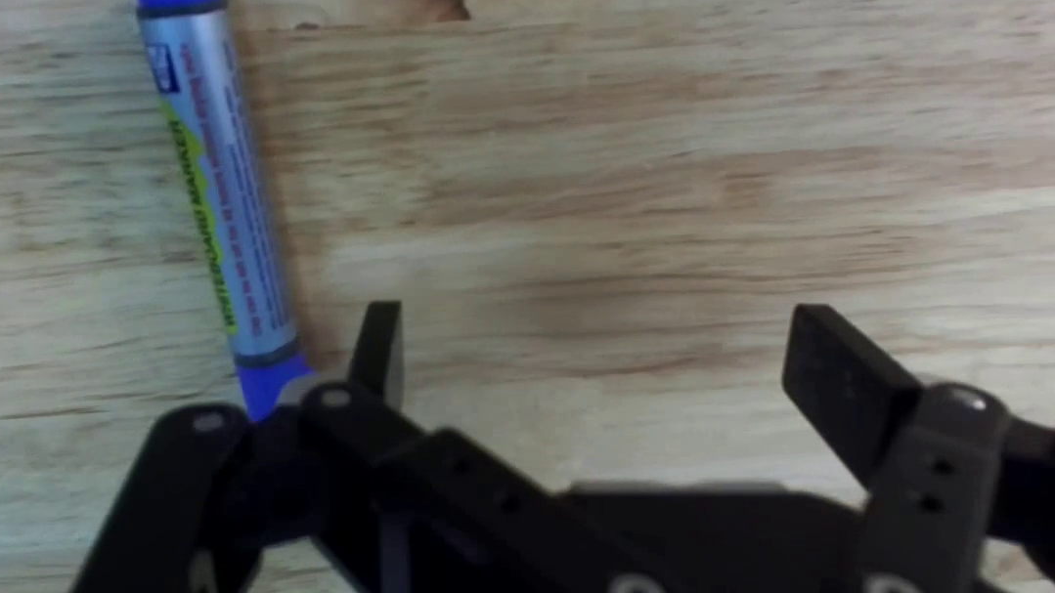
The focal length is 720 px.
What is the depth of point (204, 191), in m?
0.163
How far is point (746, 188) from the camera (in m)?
0.190
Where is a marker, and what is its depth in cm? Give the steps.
Pixel: (220, 191)
Opposite edges: (190, 201), (262, 185)
Size in pixels = √((262 − 190)² + (201 − 185)²) = 74 px
Real size ≈ 1.6 cm
Distance = focal length × real size ÷ size in pixels = 720 × 1.6 ÷ 74 = 15.6 cm
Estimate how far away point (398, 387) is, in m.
0.144
